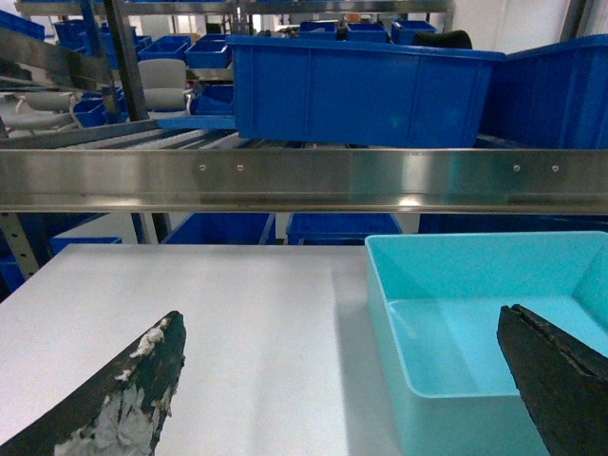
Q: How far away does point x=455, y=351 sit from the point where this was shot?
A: 44.4 cm
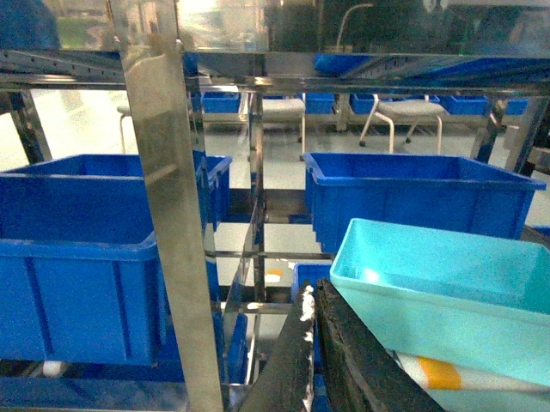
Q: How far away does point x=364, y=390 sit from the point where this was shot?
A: 6.3 cm
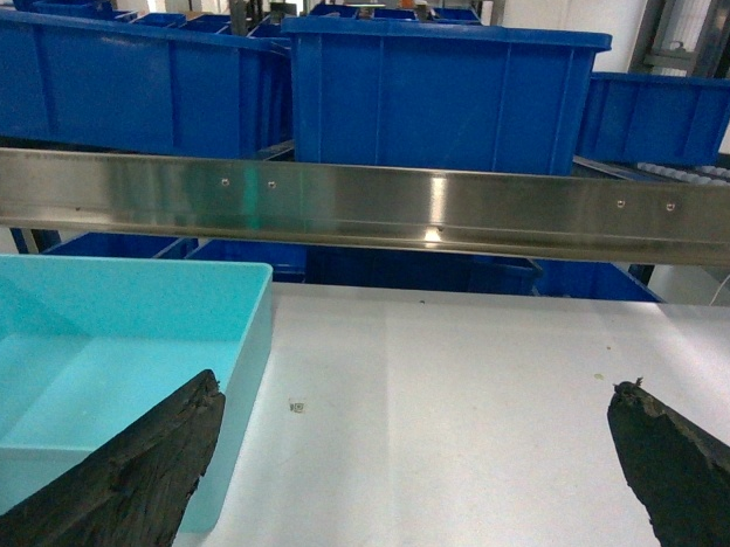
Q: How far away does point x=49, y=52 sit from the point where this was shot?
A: 65.5 cm
